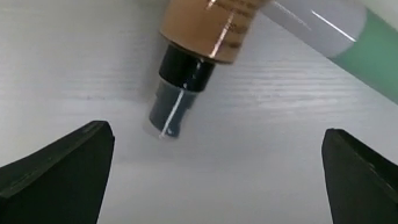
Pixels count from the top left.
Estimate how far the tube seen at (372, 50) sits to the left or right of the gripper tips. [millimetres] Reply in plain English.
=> The arm's lateral step to align the jaws with the tube seen at (372, 50) is 71 millimetres to the right.
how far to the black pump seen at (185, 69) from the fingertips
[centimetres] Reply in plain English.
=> The Euclidean distance from the gripper fingertips to the black pump seen at (185, 69) is 5.2 centimetres.
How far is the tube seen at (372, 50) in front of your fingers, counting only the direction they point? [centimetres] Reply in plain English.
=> Along the tool axis, the tube seen at (372, 50) sits beyond the tool tip by 6.6 centimetres.
